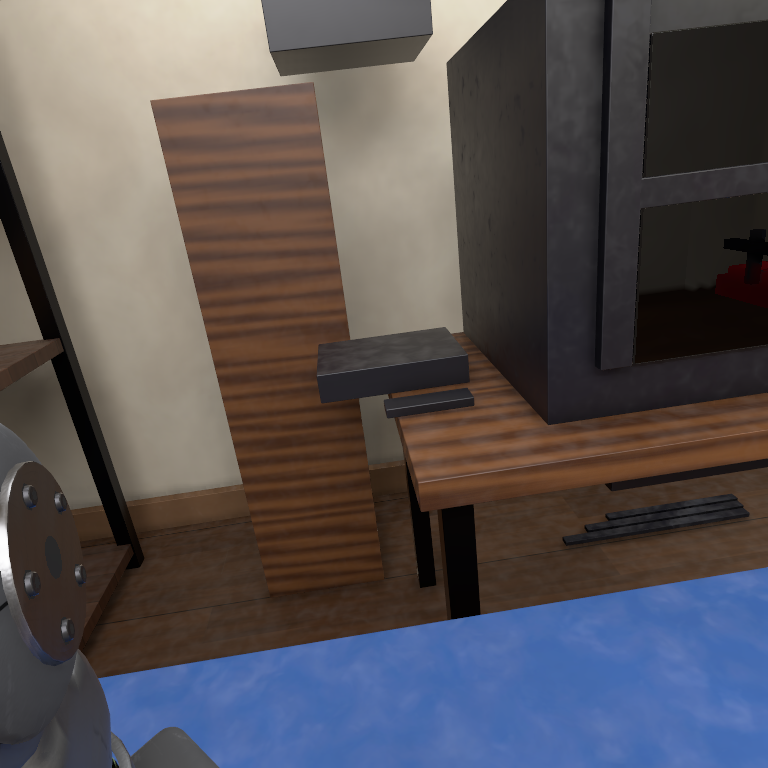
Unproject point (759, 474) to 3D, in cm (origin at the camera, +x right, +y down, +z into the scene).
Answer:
(134.6, 32.4, 192.1)

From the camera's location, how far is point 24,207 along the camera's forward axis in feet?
4.75

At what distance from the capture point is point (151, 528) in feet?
6.65

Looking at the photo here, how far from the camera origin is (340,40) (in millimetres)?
1166

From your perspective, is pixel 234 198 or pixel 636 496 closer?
pixel 234 198

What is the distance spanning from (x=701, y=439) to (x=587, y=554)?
0.99 meters

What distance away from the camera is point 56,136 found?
1585 millimetres

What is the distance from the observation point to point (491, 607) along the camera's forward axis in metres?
1.49

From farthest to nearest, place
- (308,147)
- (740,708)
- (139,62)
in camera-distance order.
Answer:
(139,62), (308,147), (740,708)

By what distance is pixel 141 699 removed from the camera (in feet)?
1.62

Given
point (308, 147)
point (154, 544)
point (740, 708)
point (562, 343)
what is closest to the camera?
point (740, 708)

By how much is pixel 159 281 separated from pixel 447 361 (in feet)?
3.77

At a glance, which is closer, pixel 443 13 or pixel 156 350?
pixel 443 13

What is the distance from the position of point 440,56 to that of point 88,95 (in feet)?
3.41

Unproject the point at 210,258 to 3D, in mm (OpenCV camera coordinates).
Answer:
(-409, -296, 1263)

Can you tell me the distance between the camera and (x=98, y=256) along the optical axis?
1.71 m

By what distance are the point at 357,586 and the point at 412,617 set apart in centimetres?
21.4

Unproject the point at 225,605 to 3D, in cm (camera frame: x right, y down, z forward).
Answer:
(-47.7, 66.7, 161.5)

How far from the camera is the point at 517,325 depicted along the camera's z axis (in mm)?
945

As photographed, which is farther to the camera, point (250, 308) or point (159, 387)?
point (159, 387)

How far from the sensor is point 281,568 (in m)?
1.59

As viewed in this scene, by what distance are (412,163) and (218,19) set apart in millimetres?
678

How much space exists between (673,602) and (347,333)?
97.5 cm
